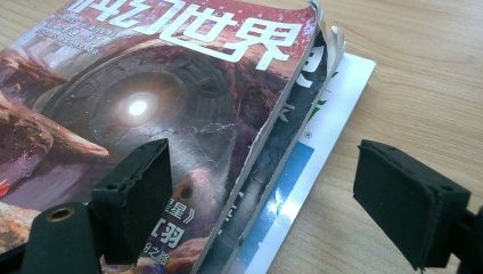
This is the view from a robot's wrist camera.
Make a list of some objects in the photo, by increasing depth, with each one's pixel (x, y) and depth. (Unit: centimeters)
- white and blue booklet: [258, 250]; 10.4 cm
- science fiction magazine: [93, 82]; 13.9 cm

